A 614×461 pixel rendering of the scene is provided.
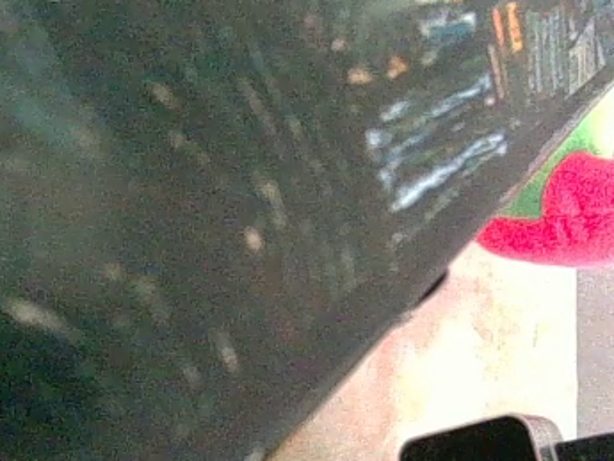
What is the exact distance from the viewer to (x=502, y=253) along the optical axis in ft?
0.931

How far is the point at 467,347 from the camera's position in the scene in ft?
1.019

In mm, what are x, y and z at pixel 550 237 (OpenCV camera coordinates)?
(87, 3, 256)

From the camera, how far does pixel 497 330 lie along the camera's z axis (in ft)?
1.142

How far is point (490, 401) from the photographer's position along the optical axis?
0.334m

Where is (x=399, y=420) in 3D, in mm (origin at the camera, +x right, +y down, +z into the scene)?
(32, 67, 245)

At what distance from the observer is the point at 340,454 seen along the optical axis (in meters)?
0.209

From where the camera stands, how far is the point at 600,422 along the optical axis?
0.559m

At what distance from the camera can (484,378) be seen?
328 millimetres

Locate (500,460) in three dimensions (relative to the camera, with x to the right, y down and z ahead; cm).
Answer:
(5.2, 6.2, 18.9)

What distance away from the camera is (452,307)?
29.7 centimetres

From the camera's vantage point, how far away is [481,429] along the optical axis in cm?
19.5

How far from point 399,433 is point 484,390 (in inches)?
3.79
